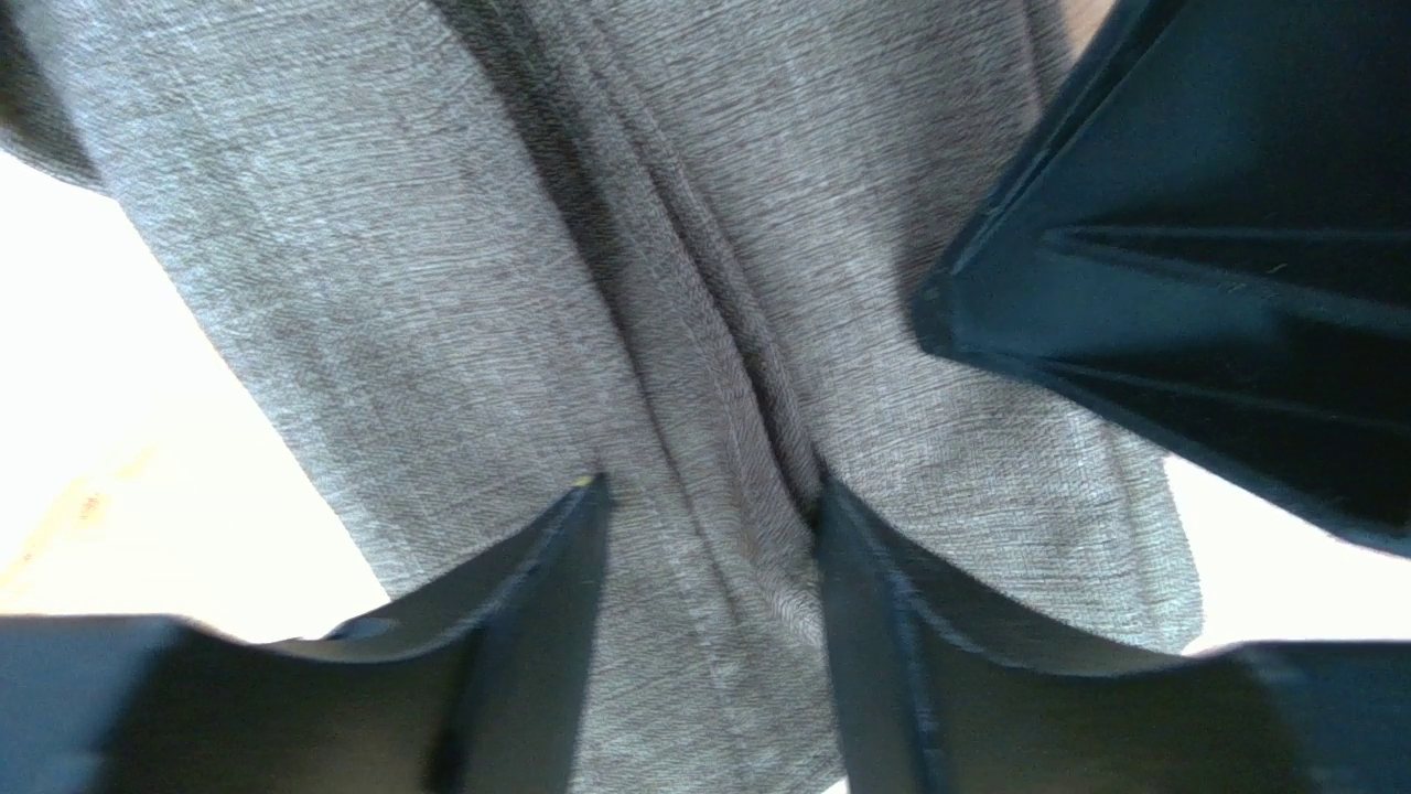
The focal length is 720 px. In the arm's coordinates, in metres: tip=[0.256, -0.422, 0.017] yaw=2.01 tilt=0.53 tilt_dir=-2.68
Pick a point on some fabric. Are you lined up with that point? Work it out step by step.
Fabric: pixel (546, 229)
Where the gripper would land: (712, 495)
Offset right in the picture: about -0.030 m
Offset up in the picture: about 0.055 m
Picture right, in the arm's axes = (cos(yaw), sin(yaw)) = (cos(2.01), sin(2.01)) = (-0.425, 0.905)
Picture up, in the arm's axes = (-sin(yaw), cos(yaw)) = (-0.905, -0.425)
Move = offset right * picture right + offset up * picture up = -0.030 * (-0.425, 0.905) + 0.055 * (-0.905, -0.425) = (-0.037, -0.051) m
New position = tip + move = (0.256, -0.422) + (-0.037, -0.051) = (0.219, -0.473) m
Length of the move = sqrt((-0.037)^2 + (-0.051)^2) = 0.063 m
Lined up (within 0.02 m)? 0.063 >= 0.02, so no
